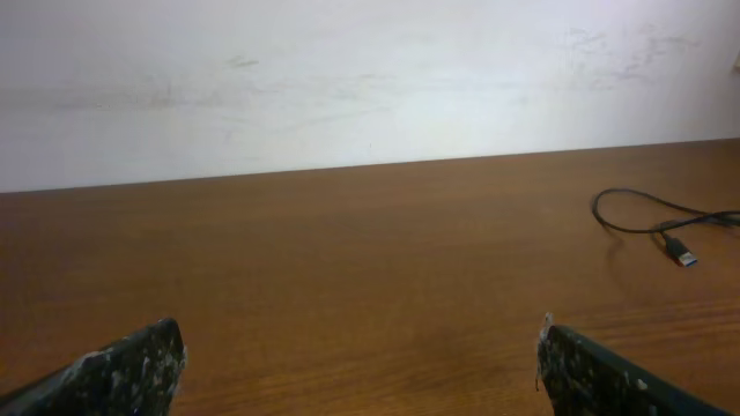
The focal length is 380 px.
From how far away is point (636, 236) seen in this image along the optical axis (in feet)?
1.481

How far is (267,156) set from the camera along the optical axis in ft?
1.991

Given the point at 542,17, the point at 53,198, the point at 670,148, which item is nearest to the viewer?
the point at 53,198

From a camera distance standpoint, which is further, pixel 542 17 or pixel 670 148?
pixel 670 148

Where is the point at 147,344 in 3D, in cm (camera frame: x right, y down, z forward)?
(-4.7, 2.9, 7.8)

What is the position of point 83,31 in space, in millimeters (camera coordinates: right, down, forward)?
(-375, -231, 485)

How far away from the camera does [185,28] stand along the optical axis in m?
0.504

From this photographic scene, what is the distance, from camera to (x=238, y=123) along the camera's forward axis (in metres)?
0.574

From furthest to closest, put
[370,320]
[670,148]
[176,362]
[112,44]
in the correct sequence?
[670,148], [112,44], [370,320], [176,362]

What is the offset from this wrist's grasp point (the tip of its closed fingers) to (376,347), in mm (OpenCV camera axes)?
(5, 79, 210)

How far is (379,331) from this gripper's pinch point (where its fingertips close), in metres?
0.236

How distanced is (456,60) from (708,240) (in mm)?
411

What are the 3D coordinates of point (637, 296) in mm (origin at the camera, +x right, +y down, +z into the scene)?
(259, 85, 361)

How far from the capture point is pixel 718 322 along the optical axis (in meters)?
0.331

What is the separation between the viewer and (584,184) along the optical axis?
1.896 ft

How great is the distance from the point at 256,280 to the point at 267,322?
0.063 metres

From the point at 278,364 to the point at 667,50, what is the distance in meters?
0.808

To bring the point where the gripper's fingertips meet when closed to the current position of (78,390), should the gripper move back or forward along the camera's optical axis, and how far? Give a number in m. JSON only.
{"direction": "back", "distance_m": 0.035}

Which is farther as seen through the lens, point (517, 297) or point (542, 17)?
point (542, 17)

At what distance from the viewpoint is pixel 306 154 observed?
2.030 feet

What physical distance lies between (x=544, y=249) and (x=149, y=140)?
0.567m

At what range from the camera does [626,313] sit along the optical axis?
0.339 meters

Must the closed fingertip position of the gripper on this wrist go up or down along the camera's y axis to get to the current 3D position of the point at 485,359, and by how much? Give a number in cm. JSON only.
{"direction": "down", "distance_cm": 8.6}

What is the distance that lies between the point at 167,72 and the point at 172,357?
0.547m

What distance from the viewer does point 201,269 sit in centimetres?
39.3

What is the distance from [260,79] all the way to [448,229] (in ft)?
1.141

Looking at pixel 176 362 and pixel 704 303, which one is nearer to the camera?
pixel 176 362
